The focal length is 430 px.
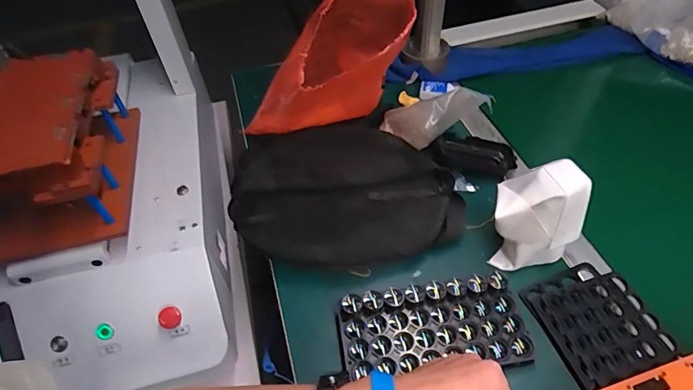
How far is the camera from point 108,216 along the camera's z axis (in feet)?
1.817

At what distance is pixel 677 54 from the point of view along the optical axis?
76.2cm

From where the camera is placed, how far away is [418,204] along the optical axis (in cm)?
54.7

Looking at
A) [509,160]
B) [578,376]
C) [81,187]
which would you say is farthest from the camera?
[509,160]

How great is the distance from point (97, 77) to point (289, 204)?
0.332 metres

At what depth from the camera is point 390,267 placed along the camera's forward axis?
0.530 meters

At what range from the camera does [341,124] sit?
0.650 meters

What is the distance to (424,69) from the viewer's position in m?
0.763

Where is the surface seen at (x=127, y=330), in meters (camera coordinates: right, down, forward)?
(-0.297, 0.184, 0.584)

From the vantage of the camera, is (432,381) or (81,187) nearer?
(432,381)

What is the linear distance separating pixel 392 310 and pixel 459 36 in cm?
62.0

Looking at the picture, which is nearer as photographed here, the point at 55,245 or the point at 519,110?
the point at 55,245

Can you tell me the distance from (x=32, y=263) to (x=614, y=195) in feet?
3.305

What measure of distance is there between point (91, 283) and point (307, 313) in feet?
0.984

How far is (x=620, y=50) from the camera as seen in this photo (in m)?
0.815

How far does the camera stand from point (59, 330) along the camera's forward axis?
571 millimetres

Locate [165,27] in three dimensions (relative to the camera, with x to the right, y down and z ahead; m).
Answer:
(-0.317, -0.293, 0.759)

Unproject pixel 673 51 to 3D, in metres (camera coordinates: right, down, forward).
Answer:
(0.574, -0.252, 0.763)

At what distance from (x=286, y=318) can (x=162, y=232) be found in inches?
9.08

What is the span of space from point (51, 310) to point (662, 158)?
40.83 inches

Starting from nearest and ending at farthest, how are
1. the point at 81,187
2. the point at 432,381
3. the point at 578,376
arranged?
1. the point at 432,381
2. the point at 578,376
3. the point at 81,187

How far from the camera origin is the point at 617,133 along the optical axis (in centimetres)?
86.3

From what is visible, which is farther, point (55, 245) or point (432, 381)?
point (55, 245)
